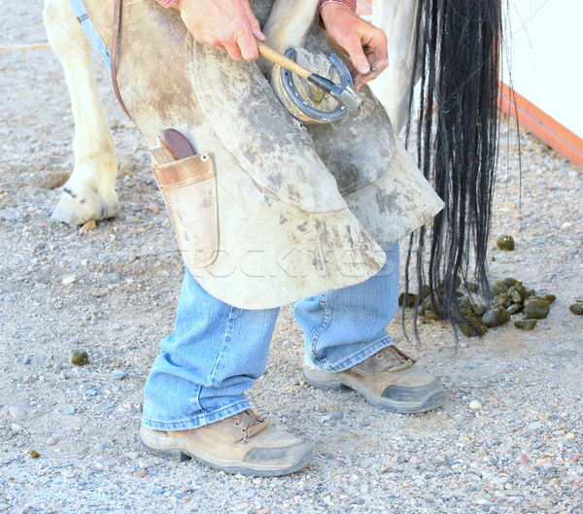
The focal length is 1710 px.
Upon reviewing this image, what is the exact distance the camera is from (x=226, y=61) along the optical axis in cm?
325

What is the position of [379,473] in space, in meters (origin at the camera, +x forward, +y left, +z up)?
(3.57, -0.18, -0.45)

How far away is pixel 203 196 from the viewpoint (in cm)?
323

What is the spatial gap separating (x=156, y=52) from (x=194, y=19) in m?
0.26

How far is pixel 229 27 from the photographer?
2.97 meters

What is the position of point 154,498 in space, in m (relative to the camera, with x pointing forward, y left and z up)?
(3.41, 0.27, -0.48)

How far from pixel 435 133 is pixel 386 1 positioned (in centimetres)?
66

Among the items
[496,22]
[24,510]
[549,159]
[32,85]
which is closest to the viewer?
[24,510]

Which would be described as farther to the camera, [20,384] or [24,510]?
[20,384]

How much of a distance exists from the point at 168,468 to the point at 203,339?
329 millimetres

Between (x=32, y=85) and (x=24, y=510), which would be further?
(x=32, y=85)

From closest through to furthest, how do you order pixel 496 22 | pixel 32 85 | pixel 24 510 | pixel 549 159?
pixel 24 510, pixel 496 22, pixel 549 159, pixel 32 85

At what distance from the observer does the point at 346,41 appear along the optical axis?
3436 mm

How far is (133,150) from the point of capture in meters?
7.54

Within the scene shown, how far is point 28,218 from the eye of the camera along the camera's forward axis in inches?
245

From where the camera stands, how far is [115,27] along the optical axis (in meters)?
3.25

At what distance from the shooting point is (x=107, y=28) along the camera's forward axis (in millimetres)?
3324

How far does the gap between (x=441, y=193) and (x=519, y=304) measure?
2.38ft

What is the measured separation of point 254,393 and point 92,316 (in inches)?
34.3

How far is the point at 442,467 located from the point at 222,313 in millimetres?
581

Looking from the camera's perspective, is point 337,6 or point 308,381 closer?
point 337,6

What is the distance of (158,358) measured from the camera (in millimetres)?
3719

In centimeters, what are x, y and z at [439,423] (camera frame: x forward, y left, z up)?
(397, -34, -39)
